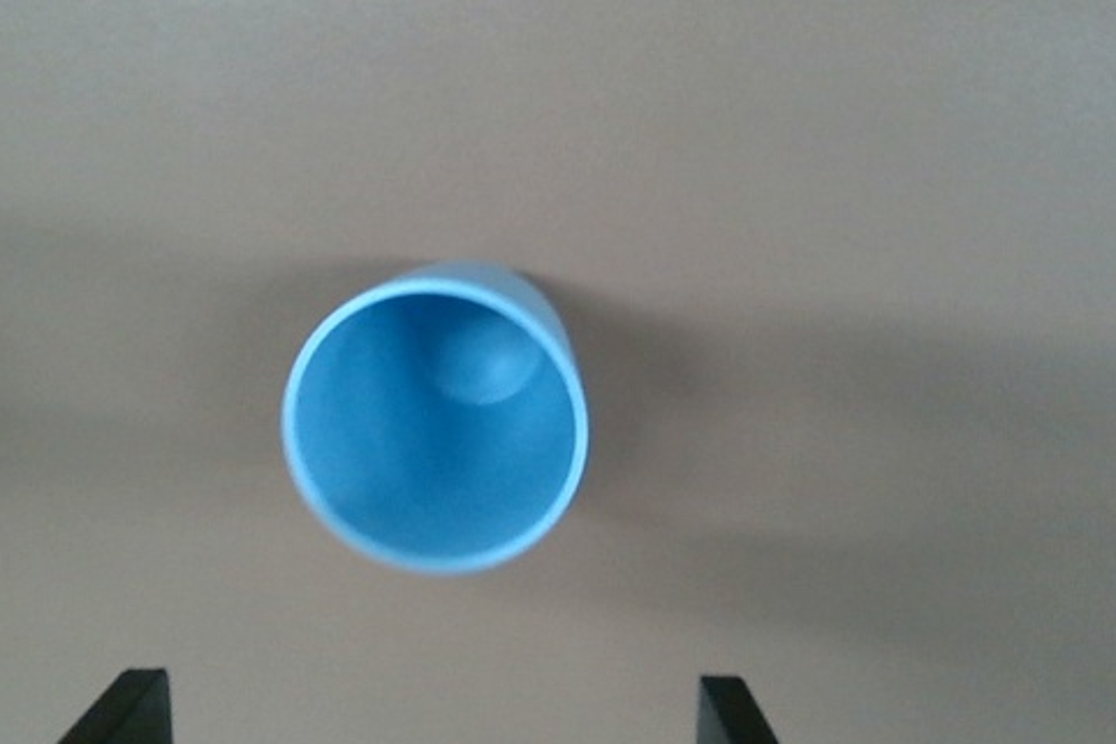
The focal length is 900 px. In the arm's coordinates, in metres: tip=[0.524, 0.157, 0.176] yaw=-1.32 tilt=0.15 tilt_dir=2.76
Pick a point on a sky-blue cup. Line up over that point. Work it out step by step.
Sky-blue cup: pixel (436, 411)
Going straight down, the gripper lands at: (491, 495)
Gap right in the image ≈ -0.025 m
Gap up in the image ≈ 0.007 m
Image right, in the arm's axes = (cos(yaw), sin(yaw)) = (cos(-1.32), sin(-1.32)) = (0.248, -0.969)
Image up, in the arm's axes = (-sin(yaw), cos(yaw)) = (0.969, 0.248)
Move = gap right × image right + gap up × image up = -0.025 × (0.248, -0.969) + 0.007 × (0.969, 0.248) = (0.001, 0.026) m
Target = tip + move = (0.524, 0.157) + (0.001, 0.026) = (0.525, 0.183) m
Distance to move = √(0.001² + 0.026²) = 0.026 m
Already lined up (within 0.02 m)? 0.026 ≥ 0.02, so no
